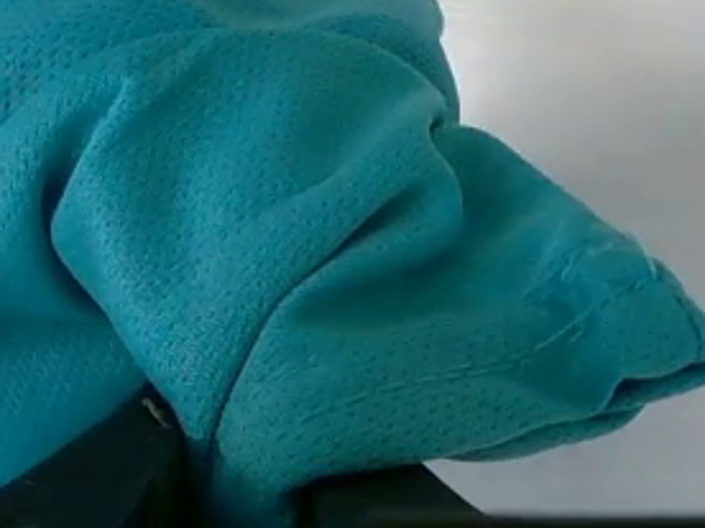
I want to know how far the teal t-shirt @ (174, 195) is from the camera.

109 mm

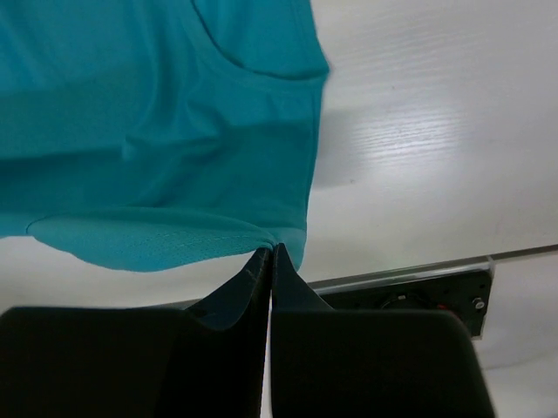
I want to know how far the cloth @ (157, 148) is from the camera.

296 mm

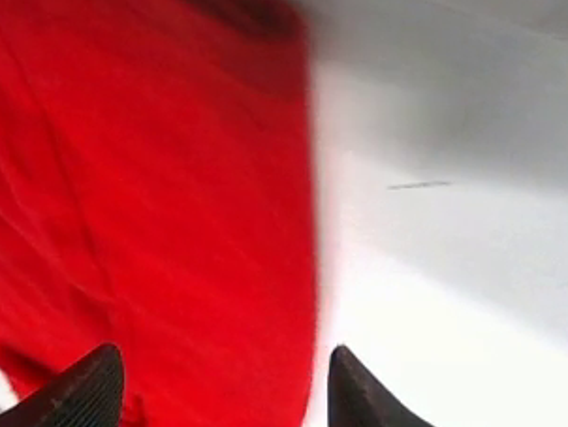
I want to know how far the spot at (4, 211) is from the camera.

254 mm

